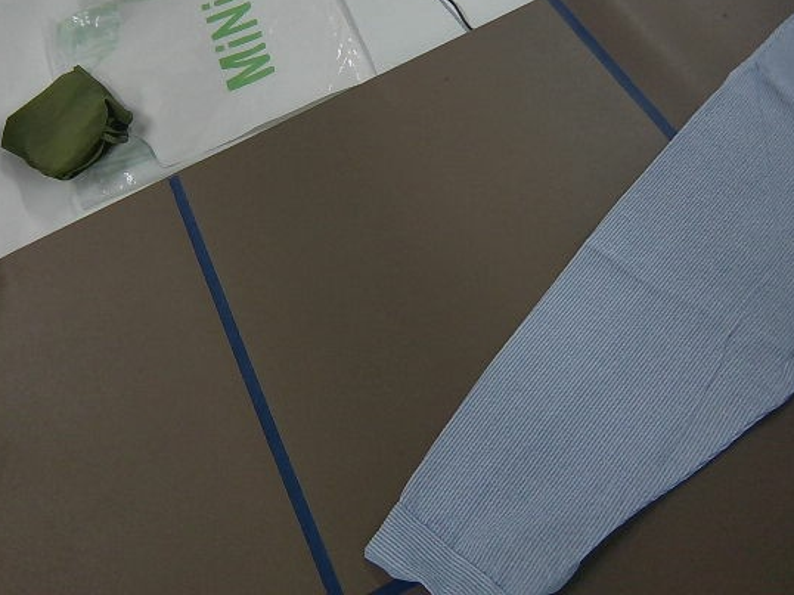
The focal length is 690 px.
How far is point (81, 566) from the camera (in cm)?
48.7
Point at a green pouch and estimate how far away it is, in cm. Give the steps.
Pixel: (62, 130)
Edges: (26, 161), (110, 94)
Size in the image = sqrt((110 - 26)**2 + (161 - 94)**2) = 107 px
Actual size ~ 11.4 cm
Depth = focal length * actual size / size in the image = 690 * 11.4 / 107 = 73.5 cm
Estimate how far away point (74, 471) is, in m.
0.519
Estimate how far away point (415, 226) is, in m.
0.577
